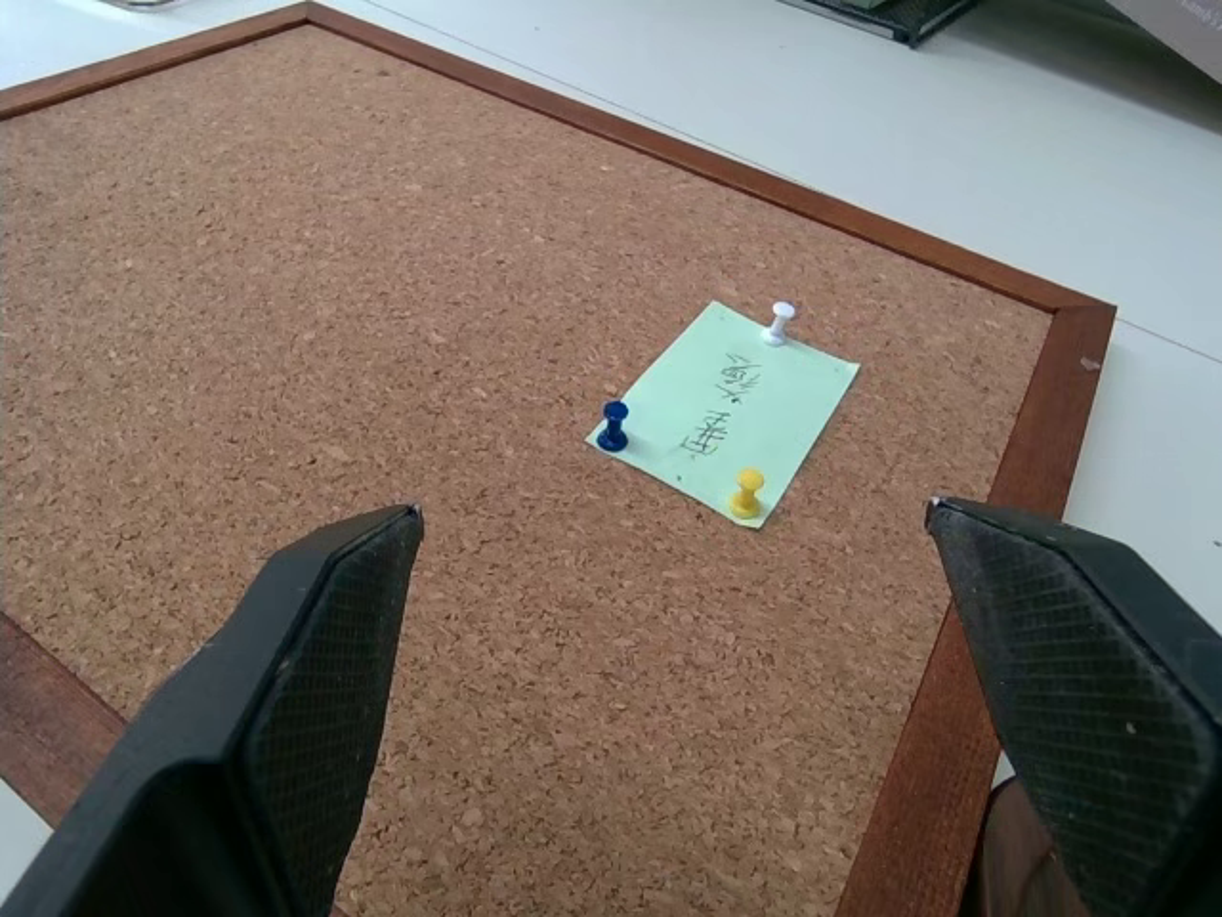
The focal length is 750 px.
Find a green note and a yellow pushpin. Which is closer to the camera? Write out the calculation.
Green note: at (728, 402), depth ≈ 20.9 cm
Yellow pushpin: at (745, 505), depth ≈ 18.2 cm
Compare the depths: 18.2 < 20.9
Closer to the camera: yellow pushpin
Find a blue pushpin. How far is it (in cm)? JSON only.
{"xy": [613, 438], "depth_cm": 19.4}
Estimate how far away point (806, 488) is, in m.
0.192
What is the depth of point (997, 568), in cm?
8.5
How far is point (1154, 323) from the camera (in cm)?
28.0
